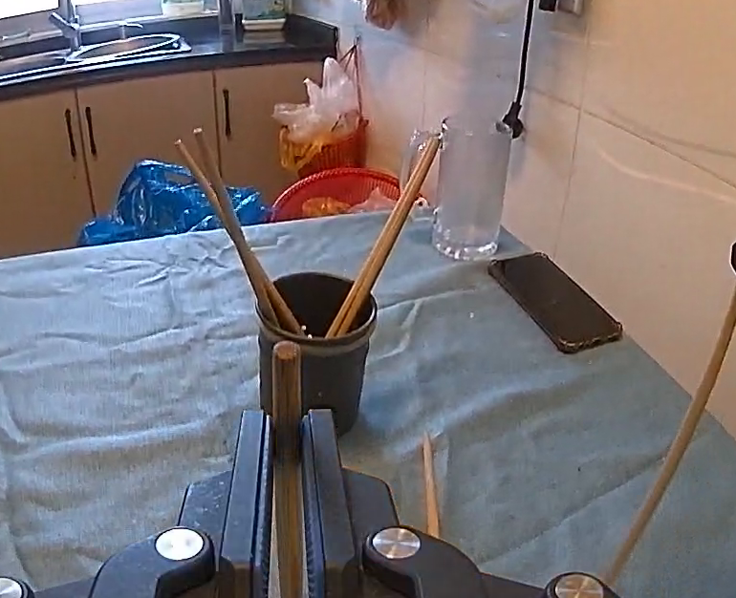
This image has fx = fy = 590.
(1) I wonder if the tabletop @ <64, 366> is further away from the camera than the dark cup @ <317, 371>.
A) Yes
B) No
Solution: A
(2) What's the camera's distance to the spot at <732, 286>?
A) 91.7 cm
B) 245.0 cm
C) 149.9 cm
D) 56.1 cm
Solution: D
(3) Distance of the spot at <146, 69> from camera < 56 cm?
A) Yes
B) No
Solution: B
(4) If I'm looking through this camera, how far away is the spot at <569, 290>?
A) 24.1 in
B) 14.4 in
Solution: A
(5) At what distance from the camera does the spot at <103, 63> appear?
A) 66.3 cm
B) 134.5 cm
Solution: B
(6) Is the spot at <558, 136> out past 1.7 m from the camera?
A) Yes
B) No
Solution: B
